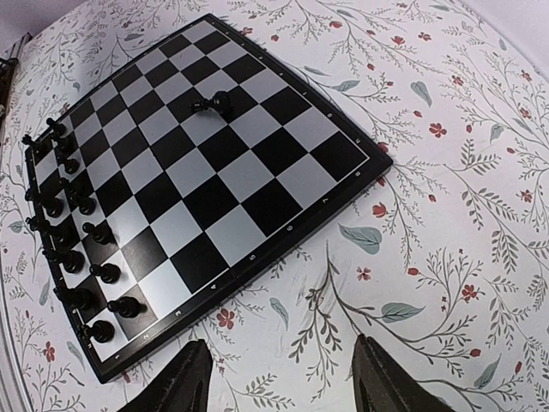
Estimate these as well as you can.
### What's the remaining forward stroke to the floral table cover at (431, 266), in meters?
The floral table cover is 0.091 m ahead.

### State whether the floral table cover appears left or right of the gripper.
It's right for the floral table cover.

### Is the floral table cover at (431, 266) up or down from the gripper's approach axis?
In the gripper's frame, pointing straight at the floral table cover at (431, 266) requires the gripper to move down.

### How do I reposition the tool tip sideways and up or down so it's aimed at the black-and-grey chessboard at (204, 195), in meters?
0.053 m to the left and 0.003 m up, roughly.

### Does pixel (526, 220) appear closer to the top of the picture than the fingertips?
Yes.

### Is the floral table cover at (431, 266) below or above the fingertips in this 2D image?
In the 2D image, the floral table cover at (431, 266) is above the fingertips.

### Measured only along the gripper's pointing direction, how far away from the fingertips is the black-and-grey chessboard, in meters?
0.131 m more.

